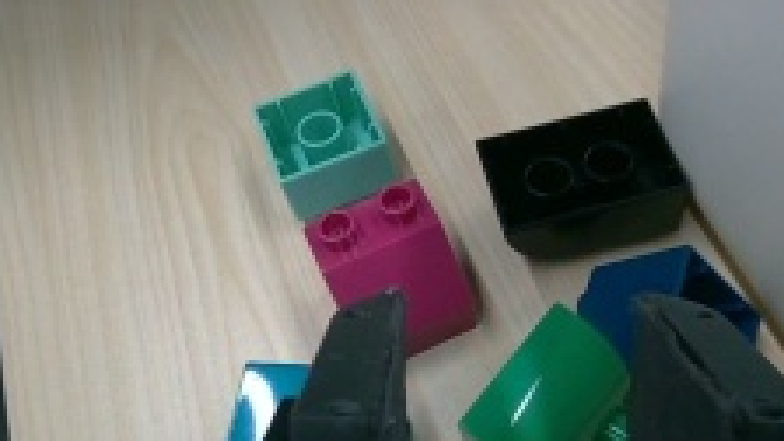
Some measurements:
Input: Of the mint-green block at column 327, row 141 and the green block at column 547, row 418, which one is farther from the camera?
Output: The mint-green block
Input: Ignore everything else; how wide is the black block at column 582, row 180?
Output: About 1.8 inches
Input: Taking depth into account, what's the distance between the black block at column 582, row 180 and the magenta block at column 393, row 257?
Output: About 2.2 inches
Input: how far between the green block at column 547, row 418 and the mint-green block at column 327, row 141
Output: About 4.3 inches
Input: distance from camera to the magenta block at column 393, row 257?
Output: About 7.3 inches
